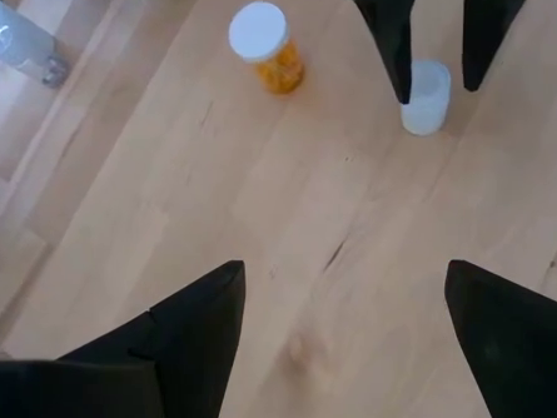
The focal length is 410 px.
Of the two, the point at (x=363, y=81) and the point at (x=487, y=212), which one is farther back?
the point at (x=363, y=81)
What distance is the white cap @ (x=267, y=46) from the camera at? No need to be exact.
29 centimeters
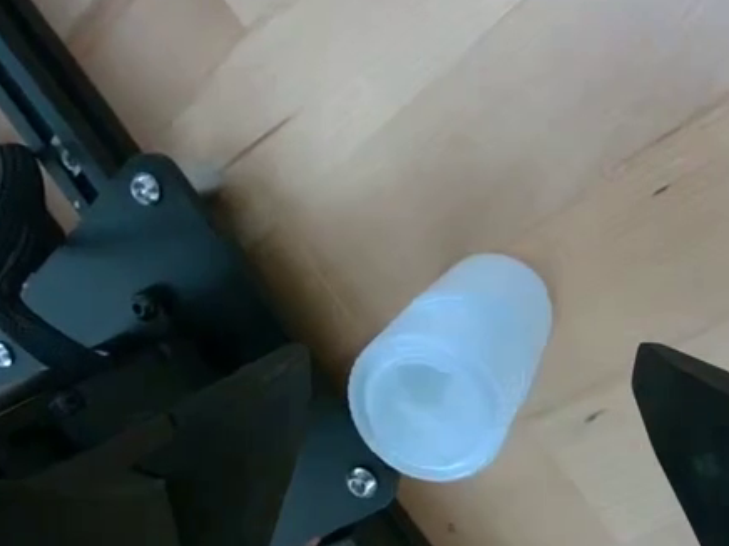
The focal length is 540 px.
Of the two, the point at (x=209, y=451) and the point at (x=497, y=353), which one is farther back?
the point at (x=497, y=353)
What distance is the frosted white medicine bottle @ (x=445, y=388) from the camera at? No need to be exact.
10 centimeters
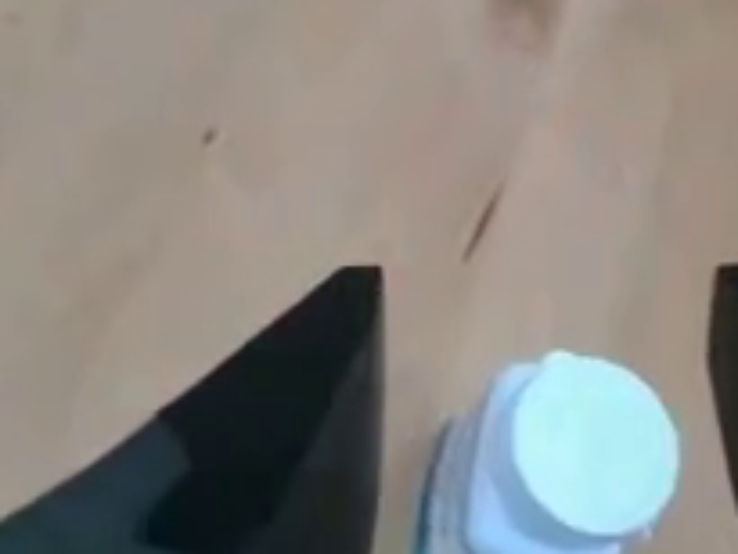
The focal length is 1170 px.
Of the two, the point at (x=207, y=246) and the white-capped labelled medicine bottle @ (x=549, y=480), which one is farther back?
the point at (x=207, y=246)
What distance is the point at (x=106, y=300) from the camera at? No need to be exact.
33 centimeters
